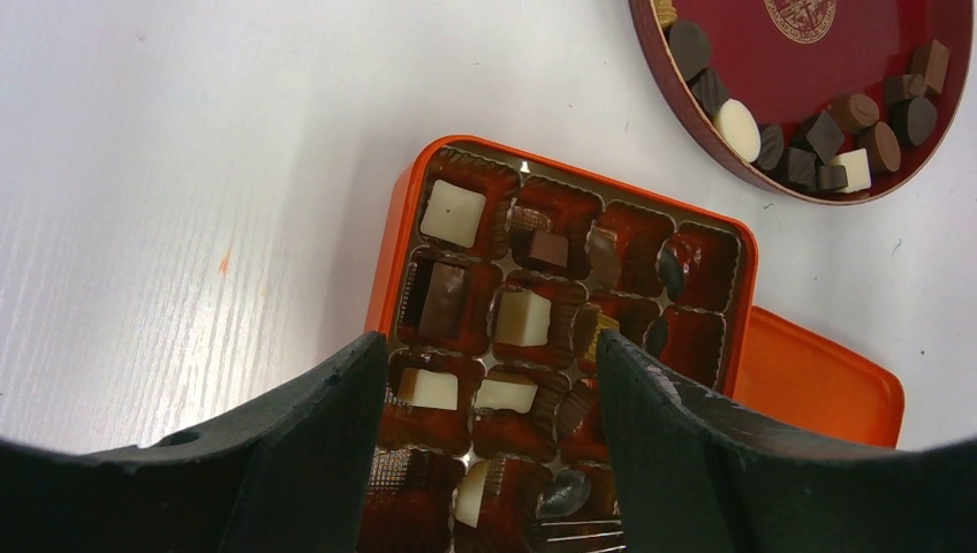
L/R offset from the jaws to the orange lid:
222 mm right
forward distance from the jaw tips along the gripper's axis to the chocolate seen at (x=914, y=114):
236 mm
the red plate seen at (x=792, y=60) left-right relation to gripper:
right
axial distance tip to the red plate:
247 mm
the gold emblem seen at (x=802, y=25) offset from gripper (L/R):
216 mm right
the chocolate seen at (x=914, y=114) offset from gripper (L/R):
307 mm right
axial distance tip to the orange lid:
81 mm
